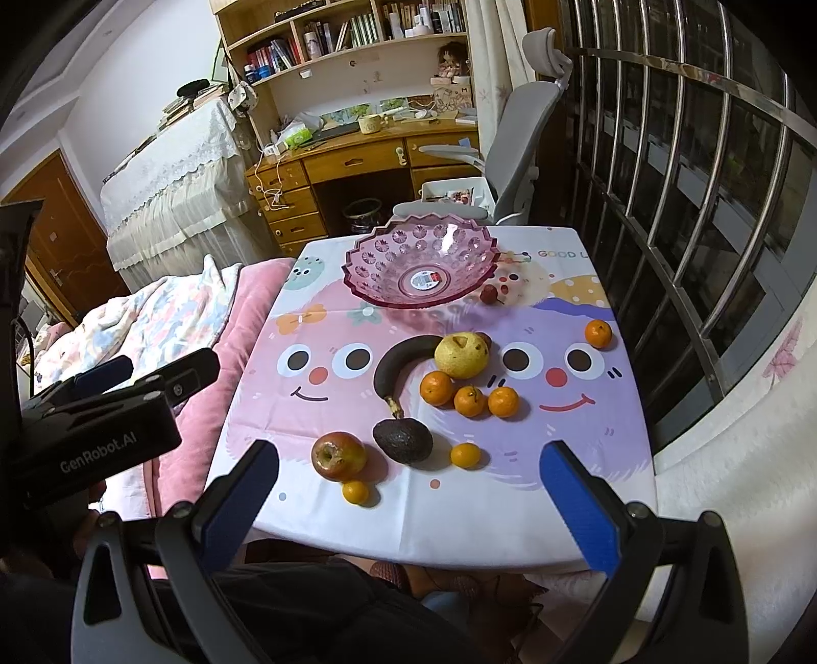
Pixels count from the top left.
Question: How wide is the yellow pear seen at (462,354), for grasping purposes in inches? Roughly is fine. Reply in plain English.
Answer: The estimated width of the yellow pear seen at (462,354) is 3 inches.

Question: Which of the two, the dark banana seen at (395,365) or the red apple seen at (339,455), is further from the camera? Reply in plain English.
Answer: Checking the dark banana seen at (395,365) against the red apple seen at (339,455), the farther from the camera turns out to be the dark banana.

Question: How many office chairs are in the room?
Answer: There is one office chair.

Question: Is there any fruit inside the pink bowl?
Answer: No, it's empty.

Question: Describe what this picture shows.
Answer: A gripper faces a table with a cartoon-print cloth, various fruits and a pink bowl, with a bed, a desk and an office chair in the room beyond.

